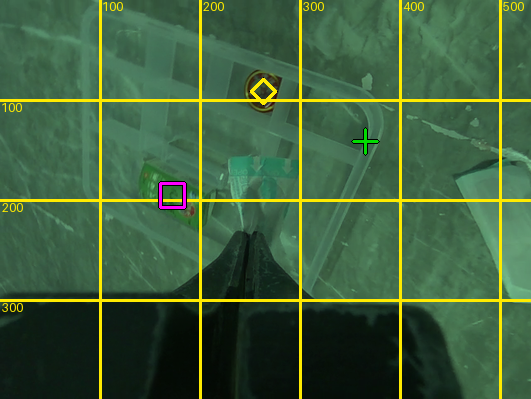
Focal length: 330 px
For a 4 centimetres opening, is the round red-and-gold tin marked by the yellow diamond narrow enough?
Yes.
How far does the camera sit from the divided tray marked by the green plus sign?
19.1 centimetres.
